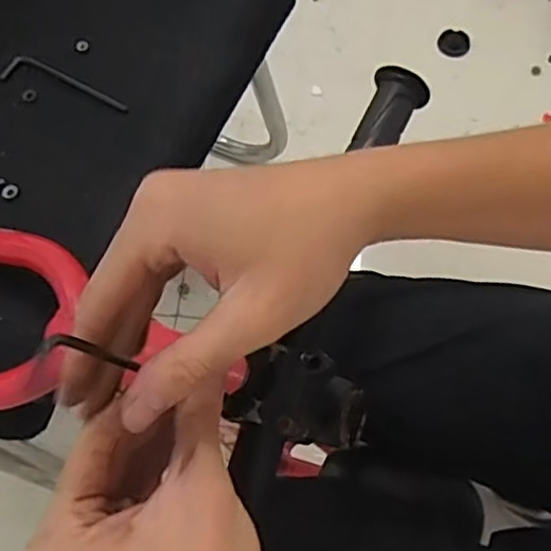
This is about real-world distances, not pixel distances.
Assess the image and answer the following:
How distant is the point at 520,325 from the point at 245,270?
0.269 meters

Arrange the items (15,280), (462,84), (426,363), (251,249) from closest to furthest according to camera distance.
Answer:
(251,249), (426,363), (15,280), (462,84)

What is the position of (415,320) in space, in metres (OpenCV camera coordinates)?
(0.096, 0.030, 0.463)

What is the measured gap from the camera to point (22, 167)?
0.559 meters

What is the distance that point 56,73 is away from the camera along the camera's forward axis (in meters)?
0.592

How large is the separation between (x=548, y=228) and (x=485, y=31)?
95.9 centimetres

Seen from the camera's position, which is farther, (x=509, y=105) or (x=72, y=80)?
(x=509, y=105)

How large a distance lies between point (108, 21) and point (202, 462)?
0.461m

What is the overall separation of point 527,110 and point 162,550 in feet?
3.429

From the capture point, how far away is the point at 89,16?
1.998ft

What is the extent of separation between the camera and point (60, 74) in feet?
1.937

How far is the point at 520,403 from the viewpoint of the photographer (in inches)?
17.39

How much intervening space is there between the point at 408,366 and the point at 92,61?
373 millimetres

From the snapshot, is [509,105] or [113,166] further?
[509,105]

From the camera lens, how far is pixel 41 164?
1.834 ft

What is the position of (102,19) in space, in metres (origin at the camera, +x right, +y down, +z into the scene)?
(-0.155, -0.229, 0.605)

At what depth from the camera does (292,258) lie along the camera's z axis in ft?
0.827

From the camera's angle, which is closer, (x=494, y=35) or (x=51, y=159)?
(x=51, y=159)

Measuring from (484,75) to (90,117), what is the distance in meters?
0.768

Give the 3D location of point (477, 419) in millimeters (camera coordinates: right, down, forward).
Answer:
(136, 96, 461)

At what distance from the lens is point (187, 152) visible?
0.567m

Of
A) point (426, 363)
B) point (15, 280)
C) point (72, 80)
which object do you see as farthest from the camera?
point (72, 80)

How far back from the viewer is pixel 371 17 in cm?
117.2
